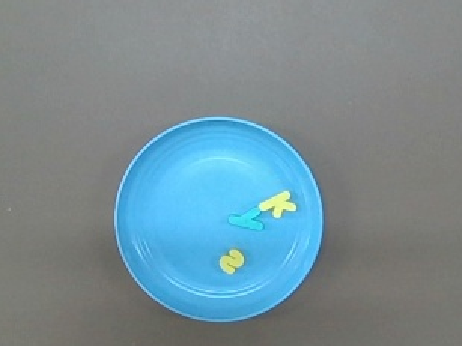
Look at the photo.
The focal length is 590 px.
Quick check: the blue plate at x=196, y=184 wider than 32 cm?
No.

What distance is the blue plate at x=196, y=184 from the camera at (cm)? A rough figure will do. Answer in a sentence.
The blue plate at x=196, y=184 sits about 57 cm away.

